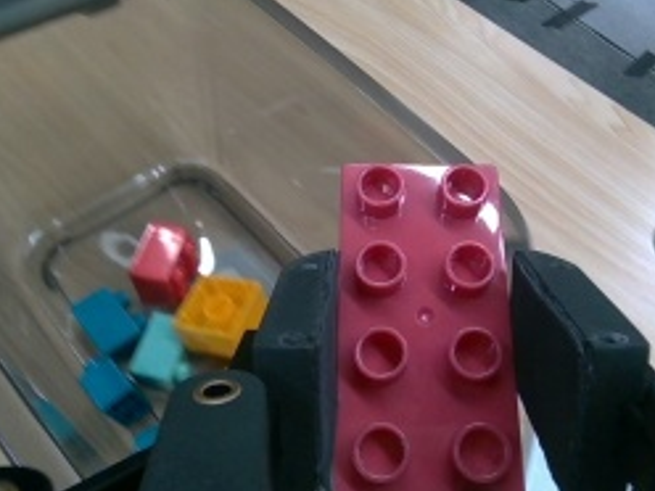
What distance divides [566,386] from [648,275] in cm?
31.3

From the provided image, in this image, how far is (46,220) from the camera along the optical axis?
0.335 m

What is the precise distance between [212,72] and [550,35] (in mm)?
1463

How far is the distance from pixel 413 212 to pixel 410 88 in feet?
1.091

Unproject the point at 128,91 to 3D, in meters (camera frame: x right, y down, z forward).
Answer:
(-0.104, -0.081, 0.315)

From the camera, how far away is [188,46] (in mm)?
304

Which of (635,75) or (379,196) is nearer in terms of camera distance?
(379,196)

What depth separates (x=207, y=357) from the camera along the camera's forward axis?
27.8 cm

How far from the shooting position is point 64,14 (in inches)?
10.66

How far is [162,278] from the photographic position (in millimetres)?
280

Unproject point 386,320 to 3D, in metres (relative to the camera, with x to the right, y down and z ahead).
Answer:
(0.010, 0.013, 0.095)

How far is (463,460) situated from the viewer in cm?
8.4

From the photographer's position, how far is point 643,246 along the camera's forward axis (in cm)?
34.7

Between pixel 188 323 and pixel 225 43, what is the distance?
134 millimetres

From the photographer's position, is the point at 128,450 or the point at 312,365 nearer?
the point at 312,365

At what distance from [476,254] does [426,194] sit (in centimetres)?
1.6

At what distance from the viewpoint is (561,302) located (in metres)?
0.076

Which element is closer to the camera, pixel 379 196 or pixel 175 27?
pixel 379 196

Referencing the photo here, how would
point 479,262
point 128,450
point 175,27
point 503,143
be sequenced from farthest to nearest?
point 503,143
point 175,27
point 128,450
point 479,262

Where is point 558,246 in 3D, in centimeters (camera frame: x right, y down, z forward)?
(14.3, 0.1, 34.4)

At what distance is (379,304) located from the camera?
0.314 feet

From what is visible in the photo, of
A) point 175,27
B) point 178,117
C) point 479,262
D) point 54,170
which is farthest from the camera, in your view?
point 178,117
